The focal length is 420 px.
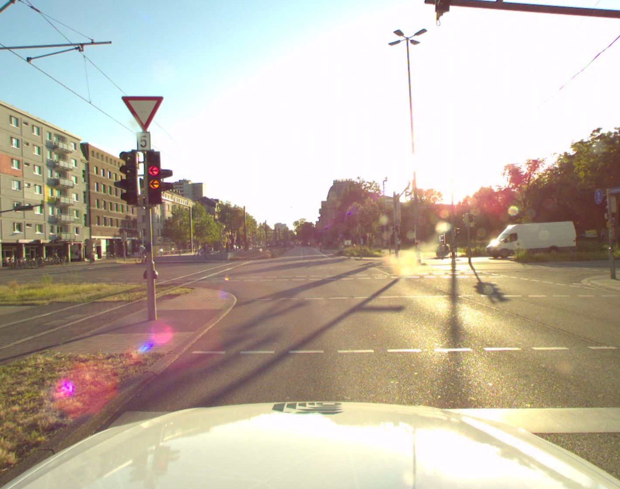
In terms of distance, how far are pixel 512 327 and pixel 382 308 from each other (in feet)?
9.78

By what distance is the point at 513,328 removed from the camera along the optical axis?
24.2 ft

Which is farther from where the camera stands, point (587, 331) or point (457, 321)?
point (457, 321)

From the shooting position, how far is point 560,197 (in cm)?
6014

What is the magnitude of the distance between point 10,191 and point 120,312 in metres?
56.8

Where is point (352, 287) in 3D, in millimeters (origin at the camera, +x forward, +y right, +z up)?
(14486, 1413, -1458)

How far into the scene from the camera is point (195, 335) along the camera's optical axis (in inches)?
277

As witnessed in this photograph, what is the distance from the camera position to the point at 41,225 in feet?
198

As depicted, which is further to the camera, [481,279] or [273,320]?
[481,279]

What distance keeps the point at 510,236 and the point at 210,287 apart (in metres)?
29.1

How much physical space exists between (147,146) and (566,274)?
17.8 metres

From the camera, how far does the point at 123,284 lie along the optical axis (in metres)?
17.6

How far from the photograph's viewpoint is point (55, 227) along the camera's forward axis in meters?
63.6

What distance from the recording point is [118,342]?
22.2ft

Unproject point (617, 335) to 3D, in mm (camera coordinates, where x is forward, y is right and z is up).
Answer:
(6799, 4839, -1423)

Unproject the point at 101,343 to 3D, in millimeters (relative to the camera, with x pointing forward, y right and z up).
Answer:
(6693, -3349, -1563)

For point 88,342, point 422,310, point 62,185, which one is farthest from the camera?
point 62,185

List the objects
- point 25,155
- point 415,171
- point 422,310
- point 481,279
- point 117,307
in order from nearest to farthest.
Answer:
point 422,310, point 117,307, point 481,279, point 415,171, point 25,155

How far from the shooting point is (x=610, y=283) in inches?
586

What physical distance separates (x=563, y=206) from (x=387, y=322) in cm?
7259

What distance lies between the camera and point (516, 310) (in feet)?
30.6

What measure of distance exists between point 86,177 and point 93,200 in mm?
4247

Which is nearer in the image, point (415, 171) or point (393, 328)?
point (393, 328)
